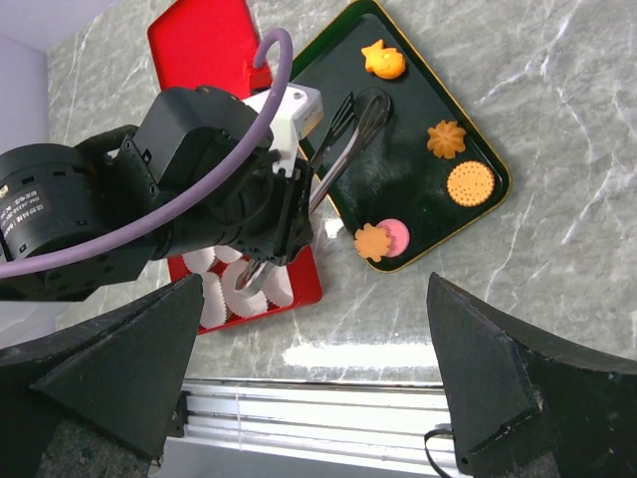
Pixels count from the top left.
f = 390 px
Prompt: need width of the orange cookie at pixel (472, 179)
[A] 7.3 inches
[B] 1.9 inches
[C] 3.7 inches
[D] 1.0 inches
Response: B

Prompt: How far is the dark tray at pixel (396, 179) from the pink cookie at pixel (396, 229)?
[A] 2.4 inches
[B] 4.2 inches
Response: A

Prompt: Tell me the distance from the camera to the dark tray.
[A] 38.6 inches
[B] 169.7 inches
[C] 18.4 inches
[D] 80.9 inches
Response: C

